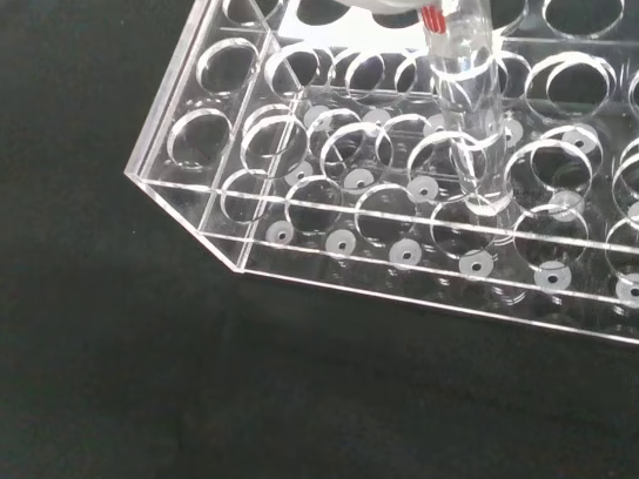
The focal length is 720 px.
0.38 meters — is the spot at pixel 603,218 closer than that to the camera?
Yes
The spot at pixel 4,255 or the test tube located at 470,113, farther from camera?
spot at pixel 4,255
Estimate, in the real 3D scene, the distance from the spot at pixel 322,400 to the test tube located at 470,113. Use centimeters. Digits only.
10.6
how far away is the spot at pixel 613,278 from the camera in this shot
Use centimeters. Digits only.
21.9
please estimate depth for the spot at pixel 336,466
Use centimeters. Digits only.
22.4
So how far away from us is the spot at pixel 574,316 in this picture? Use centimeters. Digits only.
22.0
